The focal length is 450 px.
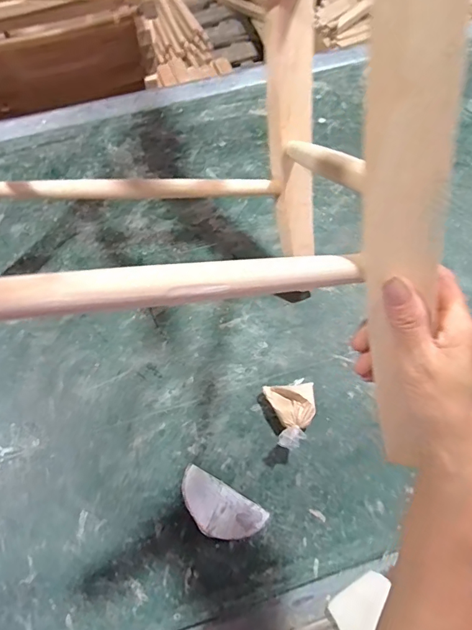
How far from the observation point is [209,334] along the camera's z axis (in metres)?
0.645

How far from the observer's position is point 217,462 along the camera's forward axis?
1.884 feet

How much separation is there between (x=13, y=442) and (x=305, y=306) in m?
0.437

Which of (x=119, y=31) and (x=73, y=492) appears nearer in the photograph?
(x=73, y=492)

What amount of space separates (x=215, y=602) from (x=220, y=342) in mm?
316

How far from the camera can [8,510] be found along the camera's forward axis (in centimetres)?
55.1

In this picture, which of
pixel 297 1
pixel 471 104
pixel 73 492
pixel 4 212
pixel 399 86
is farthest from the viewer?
pixel 471 104

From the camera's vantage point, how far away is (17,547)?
1.752 feet

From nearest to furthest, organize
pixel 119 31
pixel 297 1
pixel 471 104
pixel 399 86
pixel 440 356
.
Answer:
pixel 399 86 < pixel 440 356 < pixel 297 1 < pixel 471 104 < pixel 119 31

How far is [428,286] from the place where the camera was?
0.907ft

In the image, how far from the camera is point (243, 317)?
655mm

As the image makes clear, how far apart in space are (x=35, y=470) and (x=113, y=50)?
96.0cm

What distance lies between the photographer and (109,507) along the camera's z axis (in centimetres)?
55.5

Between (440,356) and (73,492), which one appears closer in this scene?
(440,356)

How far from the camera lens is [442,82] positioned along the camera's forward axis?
235 millimetres

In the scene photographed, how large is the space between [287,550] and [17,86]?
3.803 ft

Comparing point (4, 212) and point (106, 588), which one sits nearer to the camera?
point (106, 588)

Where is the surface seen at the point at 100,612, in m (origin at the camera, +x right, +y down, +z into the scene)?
(-0.153, 0.336, 0.508)

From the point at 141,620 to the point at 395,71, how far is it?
57.2 centimetres

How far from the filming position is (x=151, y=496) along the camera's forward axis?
560 mm

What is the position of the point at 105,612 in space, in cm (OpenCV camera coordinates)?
(-14.8, 33.7, 50.8)

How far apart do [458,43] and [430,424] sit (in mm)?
215

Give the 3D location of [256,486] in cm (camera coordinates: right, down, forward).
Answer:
(2.5, 21.5, 56.4)
